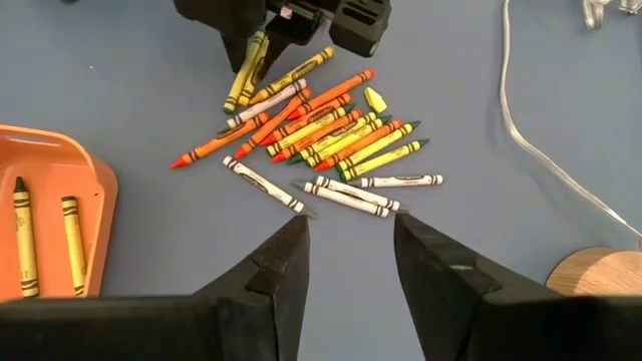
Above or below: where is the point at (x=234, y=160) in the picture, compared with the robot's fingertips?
Above.
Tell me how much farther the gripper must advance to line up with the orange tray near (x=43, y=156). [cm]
14.3 cm.
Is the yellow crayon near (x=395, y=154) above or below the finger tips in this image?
Above.
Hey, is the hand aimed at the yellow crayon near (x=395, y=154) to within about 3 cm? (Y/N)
N.
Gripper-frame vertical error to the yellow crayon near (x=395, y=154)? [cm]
Down 2.8 cm.
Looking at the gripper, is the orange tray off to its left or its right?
Left.
